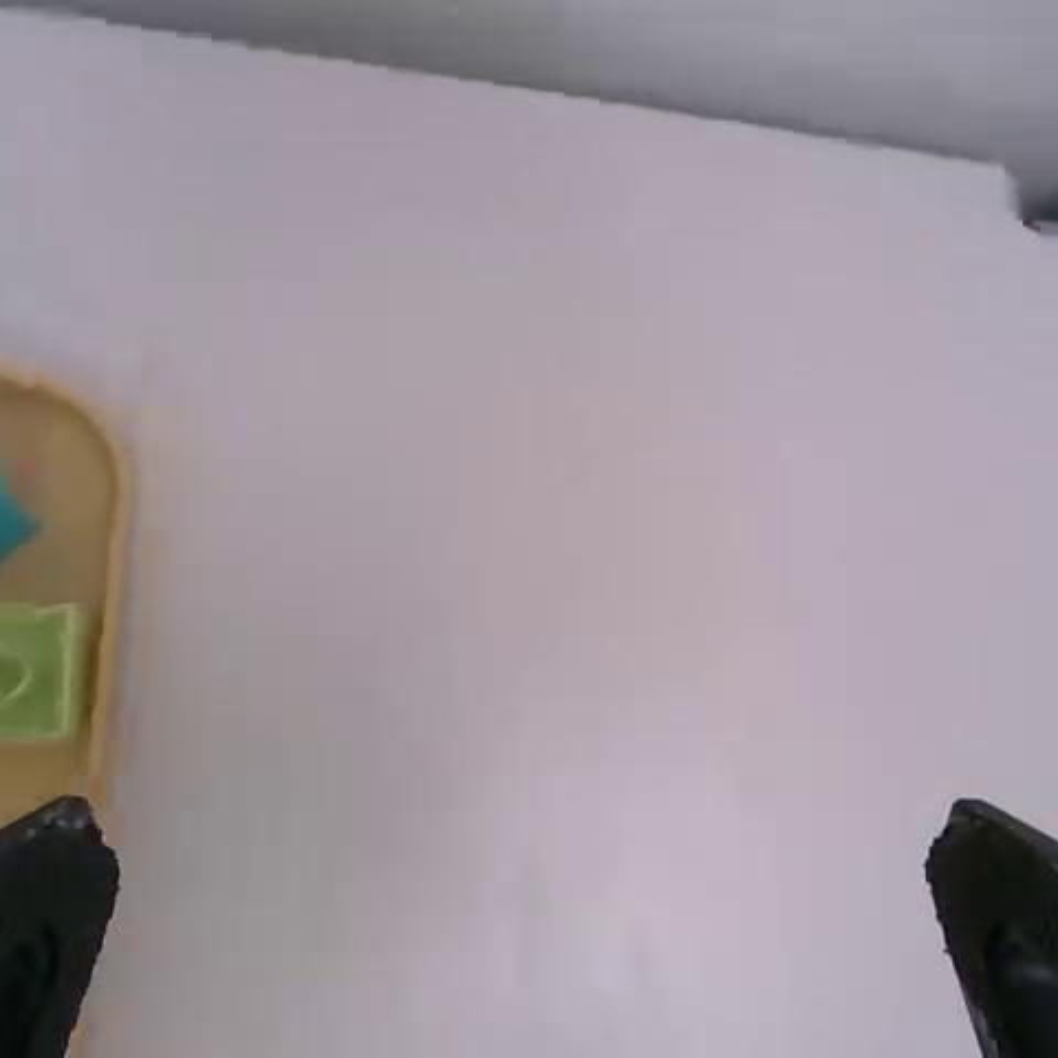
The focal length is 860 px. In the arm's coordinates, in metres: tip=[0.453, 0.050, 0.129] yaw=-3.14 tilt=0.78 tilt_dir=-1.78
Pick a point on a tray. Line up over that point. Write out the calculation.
Tray: pixel (113, 549)
Going straight down, the gripper lands at: (403, 822)
Error right in the picture ~ -0.083 m
Error up in the picture ~ 0.072 m
Picture right, in the arm's axes = (cos(yaw), sin(yaw)) = (cos(-3.14), sin(-3.14)) = (-1.000, -0.002)
Picture up, in the arm's axes = (-sin(yaw), cos(yaw)) = (0.002, -1.000)
Move = error right * picture right + error up * picture up = -0.083 * (-1.000, -0.002) + 0.072 * (0.002, -1.000) = (0.083, -0.072) m
Target = tip + move = (0.453, 0.050) + (0.083, -0.072) = (0.536, -0.022) m
Length of the move = sqrt(0.083**2 + (-0.072)**2) = 0.110 m
Lined up already (within 0.02 m)? 0.110 >= 0.02, so no
